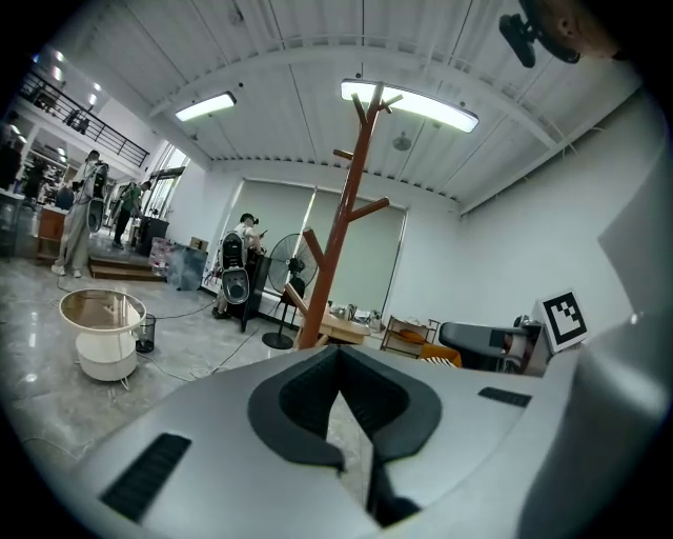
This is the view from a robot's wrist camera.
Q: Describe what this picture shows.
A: A wide-angle view from a gripper shows a bright indoor space with a peg-branched coat rack, a round side table, a large fan and several people standing in the background.
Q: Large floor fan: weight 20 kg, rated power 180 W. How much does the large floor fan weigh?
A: The large floor fan weighs 20 kg.
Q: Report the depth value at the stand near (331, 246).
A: 1.0 ft
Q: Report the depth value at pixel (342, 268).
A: 8.9 ft
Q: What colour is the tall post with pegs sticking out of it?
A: It is reddish-brown.
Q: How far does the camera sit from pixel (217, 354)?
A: 4.0 ft
